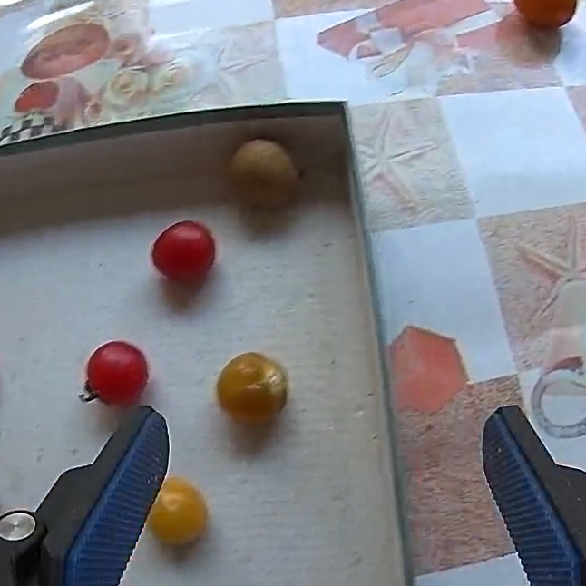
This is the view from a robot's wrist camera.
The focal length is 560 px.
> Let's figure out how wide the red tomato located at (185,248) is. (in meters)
0.023
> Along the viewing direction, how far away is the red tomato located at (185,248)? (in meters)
0.192
